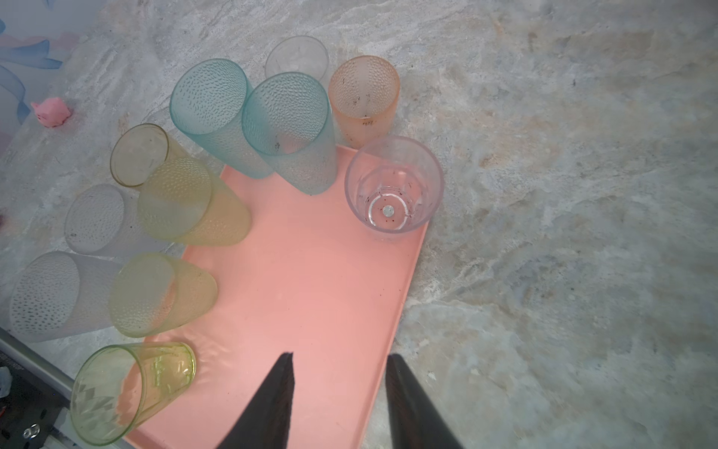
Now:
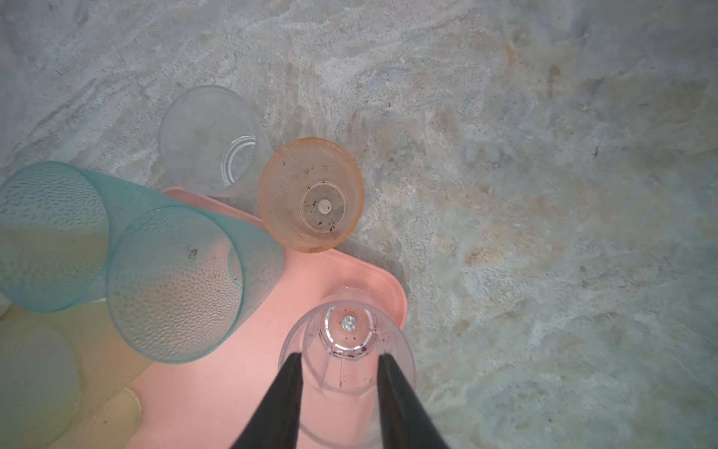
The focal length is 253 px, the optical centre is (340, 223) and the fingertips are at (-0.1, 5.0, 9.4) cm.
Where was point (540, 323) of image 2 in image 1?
[549, 208]
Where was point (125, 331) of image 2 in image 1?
[253, 142]
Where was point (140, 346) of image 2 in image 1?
[262, 150]
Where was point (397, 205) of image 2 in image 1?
[422, 129]
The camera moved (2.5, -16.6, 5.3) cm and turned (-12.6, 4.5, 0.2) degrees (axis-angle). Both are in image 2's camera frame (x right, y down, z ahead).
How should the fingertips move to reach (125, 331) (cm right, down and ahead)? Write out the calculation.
Match in image 1: (253, 142)
Lens distortion: small
Corrected for the turn = (253, 142) rotated by (12.6, -4.5, -0.2) degrees = (219, 71)
Parallax in y = 71 − 331 = -260 px
Pixels from centre = 71 − 223 = -152 px
Depth = (focal length × move down − pixels from centre × move ahead) ÷ parallax = (253 × (-16.6) − (-152) × 5.3) ÷ (-260) = (-4199.8 − (-805.6)) ÷ (-260) = -3394.2 ÷ (-260) = 13.1 cm
Right of the camera ≈ -11.1 cm
Down from the camera ≈ 5.2 cm
Offset = (right, down, depth) − fingertips = (-11.1, 5.2, 13.1) − (-0.1, 5.0, 9.4) = (-11.0, 0.2, 3.7) cm
Between the fingers? no
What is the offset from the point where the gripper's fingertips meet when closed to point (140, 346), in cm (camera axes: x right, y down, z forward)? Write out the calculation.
Match in image 1: (262, 150)
Lens distortion: small
Corrected for the turn = (262, 150) rotated by (12.6, -4.5, -0.2) degrees = (230, 81)
Parallax in y = 81 − 346 = -265 px
Pixels from centre = 81 − 223 = -142 px
Depth = (focal length × move down − pixels from centre × move ahead) ÷ parallax = (253 × (-16.6) − (-142) × 5.3) ÷ (-265) = (-4199.8 − (-752.6)) ÷ (-265) = -3447.2 ÷ (-265) = 13.0 cm
Right of the camera ≈ -10.2 cm
Down from the camera ≈ 5.9 cm
Offset = (right, down, depth) − fingertips = (-10.2, 5.9, 13.0) − (-0.1, 5.0, 9.4) = (-10.1, 0.9, 3.6) cm
Between the fingers? no
